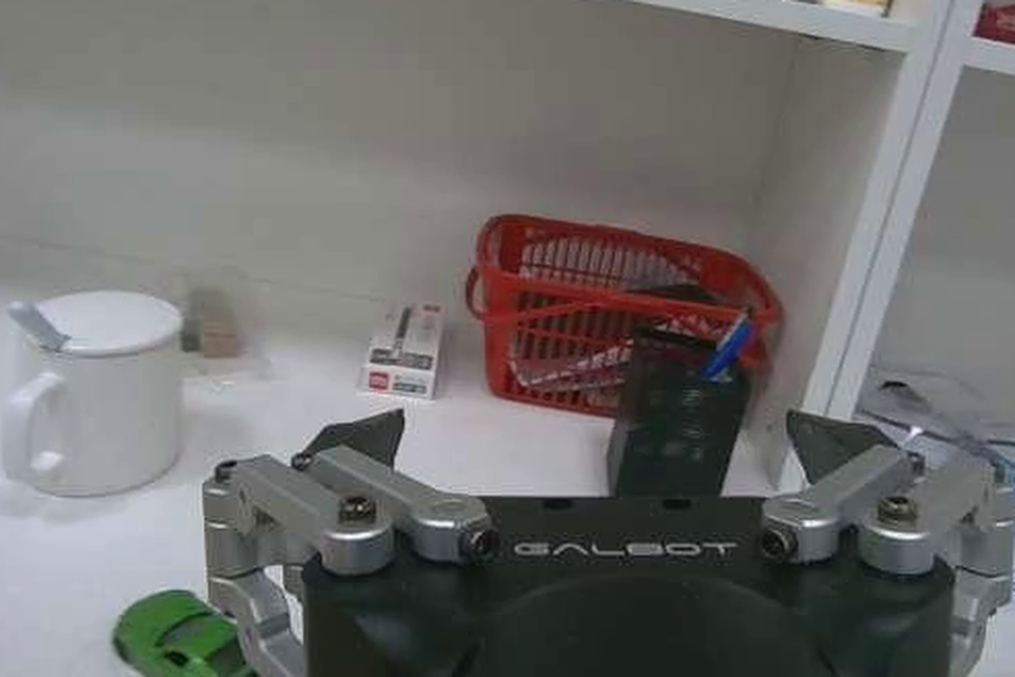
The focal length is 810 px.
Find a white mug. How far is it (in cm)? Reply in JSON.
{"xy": [93, 420], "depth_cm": 45.6}
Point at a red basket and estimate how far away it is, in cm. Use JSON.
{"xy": [570, 287], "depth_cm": 61.3}
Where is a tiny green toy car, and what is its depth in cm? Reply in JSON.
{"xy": [170, 636], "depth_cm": 36.4}
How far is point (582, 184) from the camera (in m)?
0.79
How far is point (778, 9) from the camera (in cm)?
50.0
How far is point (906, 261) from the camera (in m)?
0.81
